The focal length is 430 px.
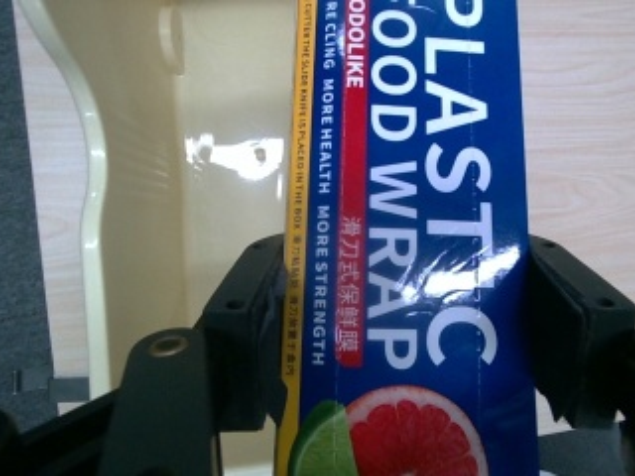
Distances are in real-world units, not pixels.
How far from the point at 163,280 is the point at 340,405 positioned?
26.9 centimetres

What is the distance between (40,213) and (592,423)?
1.364ft

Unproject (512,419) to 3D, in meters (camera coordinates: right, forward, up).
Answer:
(0.039, 0.082, -0.036)

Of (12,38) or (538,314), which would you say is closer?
(538,314)

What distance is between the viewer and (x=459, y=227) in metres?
0.09

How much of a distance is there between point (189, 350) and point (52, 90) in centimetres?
39.5

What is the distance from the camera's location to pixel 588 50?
1.348 ft

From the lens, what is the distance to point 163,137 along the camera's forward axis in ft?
1.16

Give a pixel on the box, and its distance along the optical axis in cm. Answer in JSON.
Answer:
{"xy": [413, 246], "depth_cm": 9.0}

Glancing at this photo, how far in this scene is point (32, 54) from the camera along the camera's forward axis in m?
0.37

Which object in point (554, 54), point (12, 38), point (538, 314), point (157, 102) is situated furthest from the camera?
point (12, 38)

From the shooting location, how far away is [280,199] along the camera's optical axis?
1.283 feet

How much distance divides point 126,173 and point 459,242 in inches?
9.14

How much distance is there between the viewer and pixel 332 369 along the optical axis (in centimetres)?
8.4

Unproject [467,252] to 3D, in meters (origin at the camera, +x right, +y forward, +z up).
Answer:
(0.032, 0.090, -0.003)

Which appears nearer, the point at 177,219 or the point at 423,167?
the point at 423,167

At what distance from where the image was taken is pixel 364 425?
8.1cm

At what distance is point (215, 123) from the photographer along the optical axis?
384 millimetres
